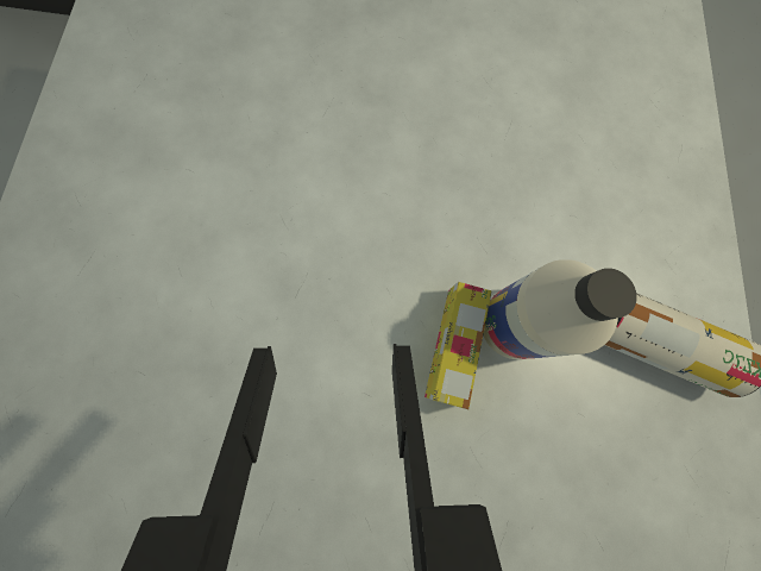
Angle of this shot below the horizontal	76°
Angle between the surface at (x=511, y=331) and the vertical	0°
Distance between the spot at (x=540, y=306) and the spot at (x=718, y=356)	18.2 centimeters
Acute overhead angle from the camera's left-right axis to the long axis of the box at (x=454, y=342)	75°
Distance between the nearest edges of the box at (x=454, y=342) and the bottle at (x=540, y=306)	0.5 centimeters
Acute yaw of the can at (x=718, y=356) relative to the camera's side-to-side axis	23°
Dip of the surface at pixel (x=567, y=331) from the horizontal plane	53°
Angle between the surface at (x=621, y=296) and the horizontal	0°
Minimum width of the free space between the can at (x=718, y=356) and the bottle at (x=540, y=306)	2.6 centimeters
